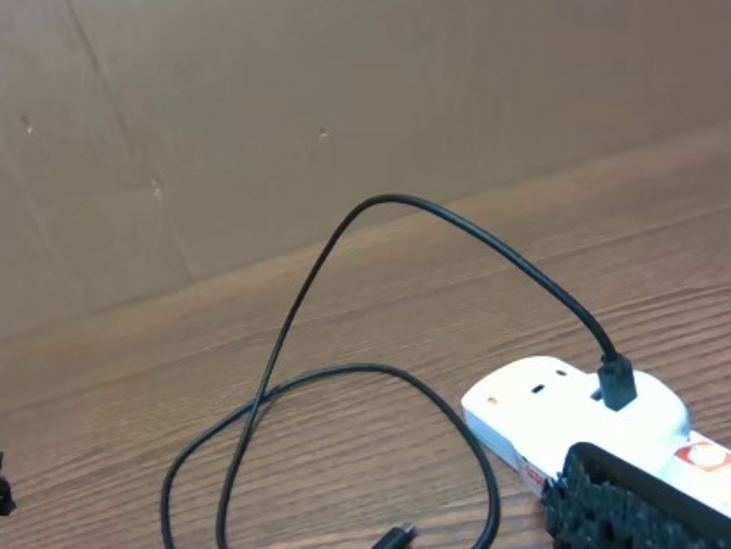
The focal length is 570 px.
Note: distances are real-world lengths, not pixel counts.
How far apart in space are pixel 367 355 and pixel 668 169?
13.50 inches

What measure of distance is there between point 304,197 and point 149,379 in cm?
25.2

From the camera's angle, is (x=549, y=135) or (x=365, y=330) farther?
(x=549, y=135)

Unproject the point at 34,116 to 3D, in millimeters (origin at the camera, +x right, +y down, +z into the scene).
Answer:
(-344, -164, 545)

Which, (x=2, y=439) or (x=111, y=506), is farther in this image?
(x=2, y=439)

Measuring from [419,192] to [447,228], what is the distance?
6.8 centimetres

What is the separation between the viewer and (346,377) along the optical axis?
0.417m

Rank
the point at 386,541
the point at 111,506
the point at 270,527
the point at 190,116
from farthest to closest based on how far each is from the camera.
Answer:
the point at 190,116 > the point at 111,506 > the point at 270,527 > the point at 386,541

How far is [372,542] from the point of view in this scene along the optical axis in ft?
0.968

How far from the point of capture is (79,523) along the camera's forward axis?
35.2 centimetres

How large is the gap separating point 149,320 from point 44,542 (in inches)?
10.64

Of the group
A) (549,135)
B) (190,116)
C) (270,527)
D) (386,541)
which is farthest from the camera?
(549,135)

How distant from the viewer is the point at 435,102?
0.586 metres

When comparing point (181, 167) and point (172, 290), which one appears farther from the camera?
point (172, 290)

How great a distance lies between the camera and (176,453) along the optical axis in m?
0.389

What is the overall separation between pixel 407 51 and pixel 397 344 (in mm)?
299

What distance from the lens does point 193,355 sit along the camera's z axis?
0.500 m

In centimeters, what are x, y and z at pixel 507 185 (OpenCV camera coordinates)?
(14.9, -9.6, 63.1)

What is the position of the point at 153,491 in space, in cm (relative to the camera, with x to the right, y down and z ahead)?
(-14.0, 14.4, 36.2)

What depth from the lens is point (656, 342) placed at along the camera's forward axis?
14.61 inches

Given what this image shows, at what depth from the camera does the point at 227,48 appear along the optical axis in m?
0.539

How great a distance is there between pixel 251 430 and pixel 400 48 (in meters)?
0.386

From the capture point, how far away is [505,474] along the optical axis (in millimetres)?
312
